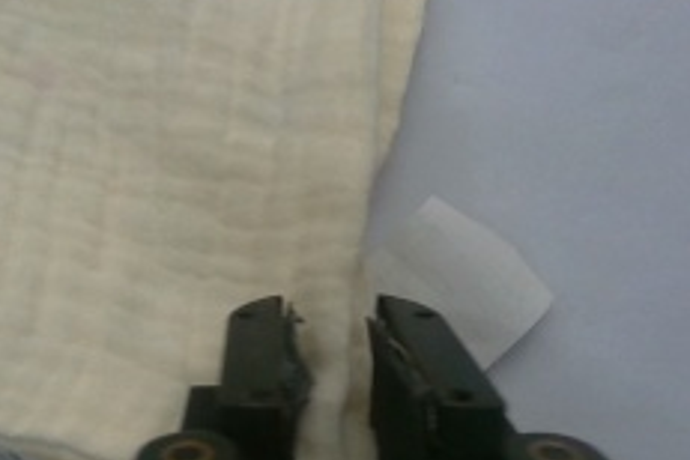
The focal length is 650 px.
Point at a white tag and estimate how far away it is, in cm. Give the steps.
Position in the image: (461, 276)
Opposite edges: (396, 233), (530, 329)
Size in pixels = √((530 - 396)² + (329 - 233)²) = 165 px
True size ≈ 3.3 cm
Depth = focal length × true size / size in pixels = 650 × 3.3 / 165 = 13.0 cm
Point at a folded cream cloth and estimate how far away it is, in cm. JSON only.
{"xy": [46, 210], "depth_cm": 13.6}
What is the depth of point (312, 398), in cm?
9.7
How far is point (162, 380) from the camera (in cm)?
11.0
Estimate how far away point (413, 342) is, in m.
0.084
